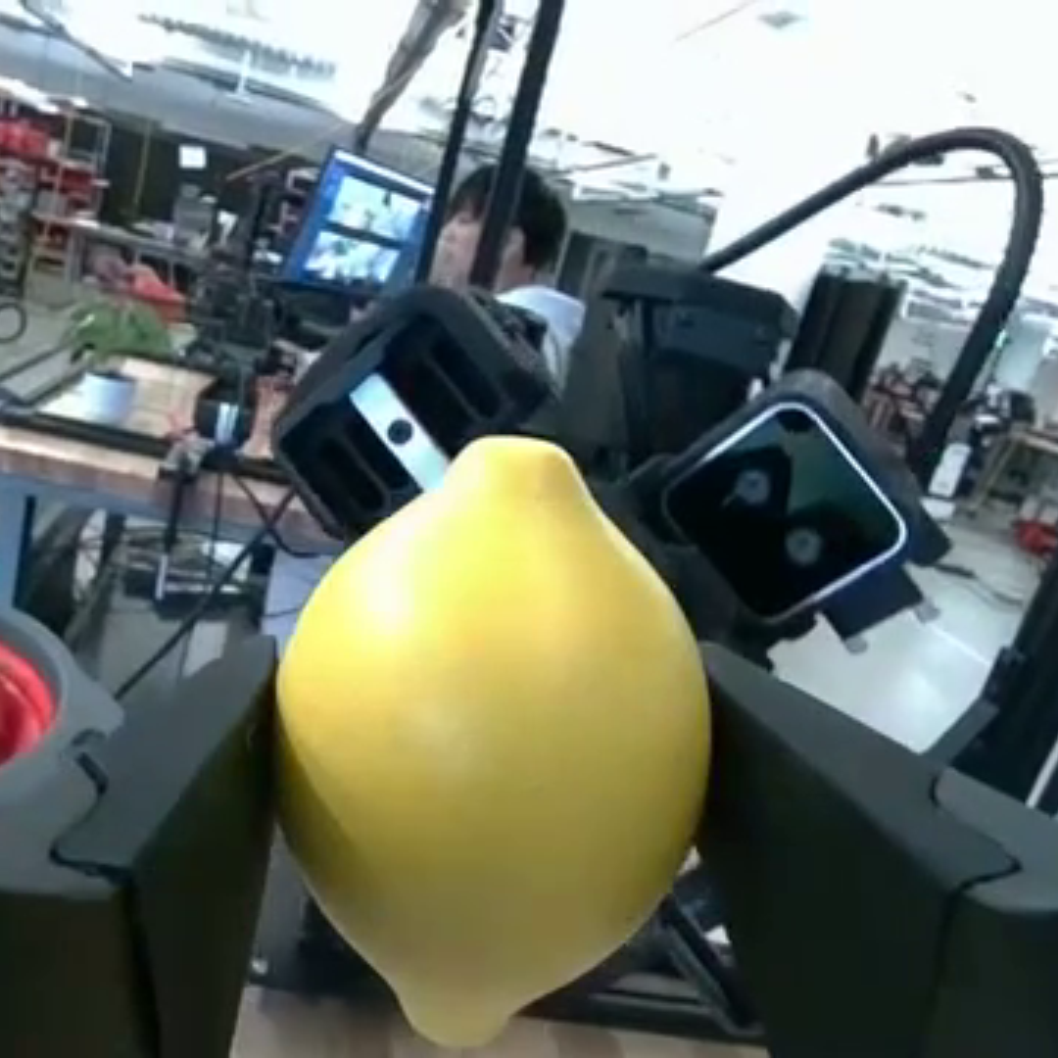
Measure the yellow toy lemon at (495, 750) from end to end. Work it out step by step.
True size ≈ 4.4 cm
Edges: (347, 553), (631, 931)
Apparent size = √((631 − 347)² + (931 − 553)²) = 473 px
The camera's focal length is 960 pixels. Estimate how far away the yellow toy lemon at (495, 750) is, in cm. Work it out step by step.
Depth = focal length × true size / apparent size = 960 × 4.4 / 473 = 8.9 cm
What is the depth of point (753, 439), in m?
0.227
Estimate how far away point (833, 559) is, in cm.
22.5
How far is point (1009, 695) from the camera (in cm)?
55.7
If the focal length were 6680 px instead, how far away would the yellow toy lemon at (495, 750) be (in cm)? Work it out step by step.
Depth = focal length × true size / apparent size = 6680 × 4.4 / 473 = 62.1 cm
